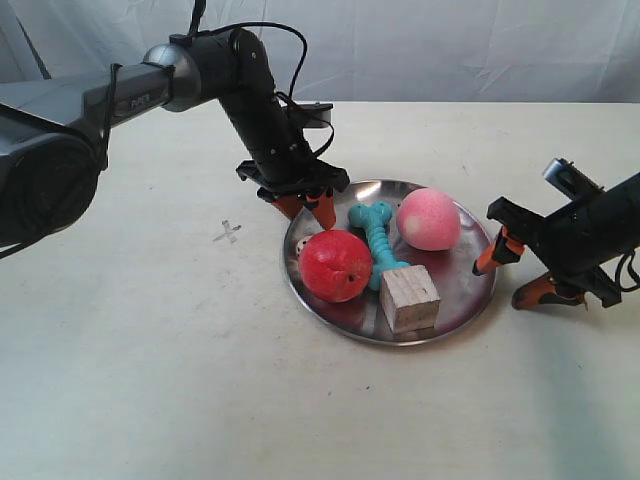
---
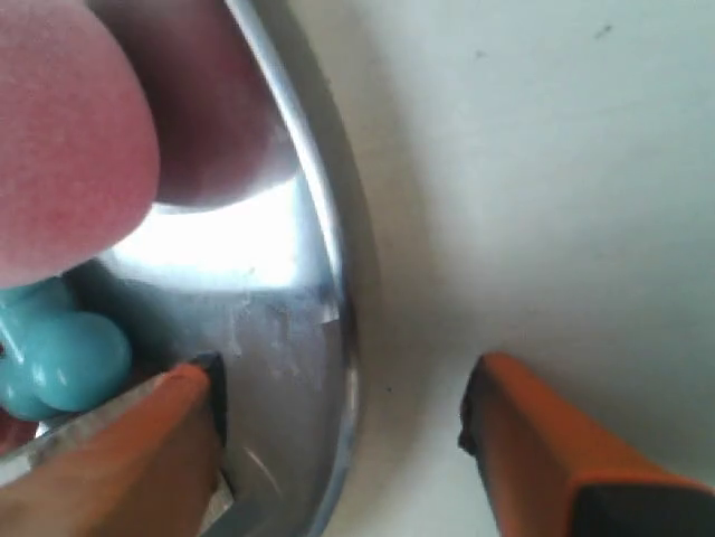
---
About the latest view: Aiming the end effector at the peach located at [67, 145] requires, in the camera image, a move up.
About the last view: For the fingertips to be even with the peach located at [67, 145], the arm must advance 1.3cm.
